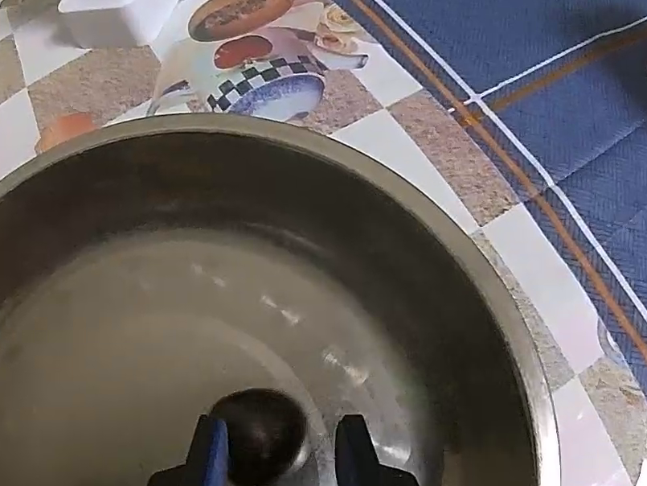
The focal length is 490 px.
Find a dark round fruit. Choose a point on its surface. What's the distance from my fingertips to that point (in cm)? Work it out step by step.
Where the fingertips would meet: at (281, 440), depth ≈ 12.9 cm
Dark round fruit: at (260, 438), depth ≈ 13.3 cm
Forward = object depth - fingertip depth = 13.3 - 12.9 = 0.4 cm
Right of the fingertips ≈ -0.6 cm
Down from the fingertips ≈ 0.1 cm
Total distance = sqrt(forward^2 + right^2 + down^2) = sqrt(0.4^2 + (-0.6)^2 + 0.1^2) = 0.7 cm
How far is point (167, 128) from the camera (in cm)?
15.3
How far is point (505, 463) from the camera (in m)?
0.120
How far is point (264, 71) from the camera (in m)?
0.194
